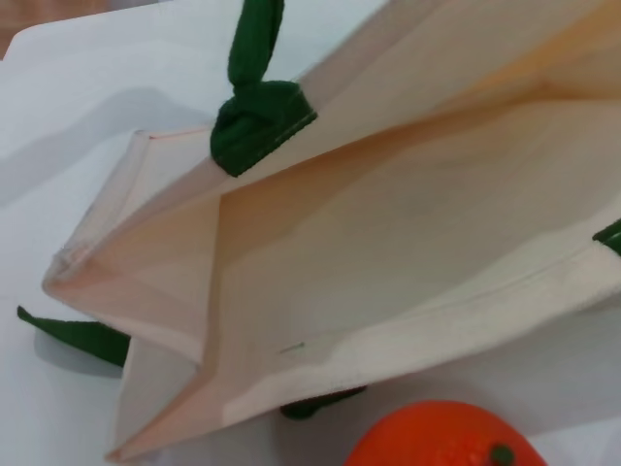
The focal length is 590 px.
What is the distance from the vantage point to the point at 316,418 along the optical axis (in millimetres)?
259

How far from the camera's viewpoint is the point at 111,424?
26.7cm

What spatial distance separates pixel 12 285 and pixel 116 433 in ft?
0.449

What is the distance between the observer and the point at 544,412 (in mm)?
252

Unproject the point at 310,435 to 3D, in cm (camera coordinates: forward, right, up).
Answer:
(25.3, -0.3, -8.6)

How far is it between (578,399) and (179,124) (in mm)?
351

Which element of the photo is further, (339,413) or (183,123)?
(183,123)

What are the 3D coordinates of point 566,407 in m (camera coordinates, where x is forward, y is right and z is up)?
(0.251, 0.105, -0.073)

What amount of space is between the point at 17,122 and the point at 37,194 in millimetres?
123

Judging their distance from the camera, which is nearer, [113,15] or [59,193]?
[59,193]

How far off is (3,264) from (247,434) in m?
0.206

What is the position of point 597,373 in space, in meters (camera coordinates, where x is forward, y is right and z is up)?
(0.262, 0.124, -0.061)

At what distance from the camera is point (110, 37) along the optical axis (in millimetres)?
635

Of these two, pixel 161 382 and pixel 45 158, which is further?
pixel 45 158

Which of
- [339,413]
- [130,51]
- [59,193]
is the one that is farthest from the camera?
[130,51]

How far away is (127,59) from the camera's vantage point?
58.4 cm

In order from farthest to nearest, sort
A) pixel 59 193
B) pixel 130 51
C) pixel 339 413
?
1. pixel 130 51
2. pixel 59 193
3. pixel 339 413

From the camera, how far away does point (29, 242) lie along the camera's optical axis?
1.237ft

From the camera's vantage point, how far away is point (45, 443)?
0.265 metres

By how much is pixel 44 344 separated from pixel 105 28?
0.458 m

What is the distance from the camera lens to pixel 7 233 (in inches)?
15.22

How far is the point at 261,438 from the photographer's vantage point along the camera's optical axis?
0.254m

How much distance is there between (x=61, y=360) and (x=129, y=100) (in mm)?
283
